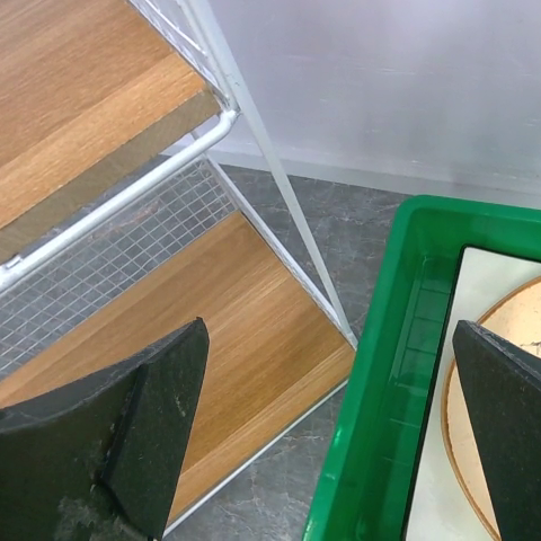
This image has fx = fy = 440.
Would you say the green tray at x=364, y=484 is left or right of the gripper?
Right.

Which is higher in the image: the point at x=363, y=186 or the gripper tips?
The point at x=363, y=186.

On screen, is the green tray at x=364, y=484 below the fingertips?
Yes.

